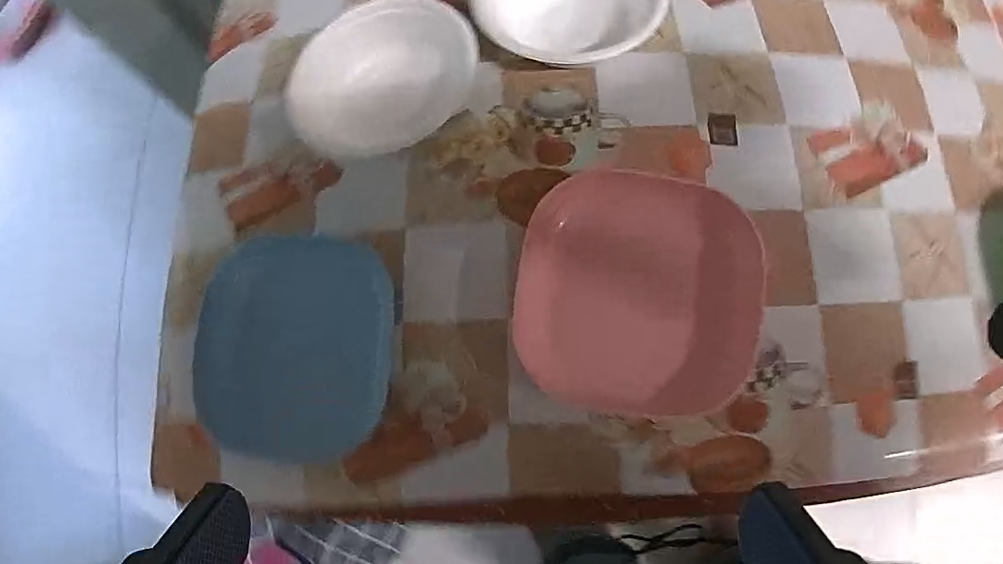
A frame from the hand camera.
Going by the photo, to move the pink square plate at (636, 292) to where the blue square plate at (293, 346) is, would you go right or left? left
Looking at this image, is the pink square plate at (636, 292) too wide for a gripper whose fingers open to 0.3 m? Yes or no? no
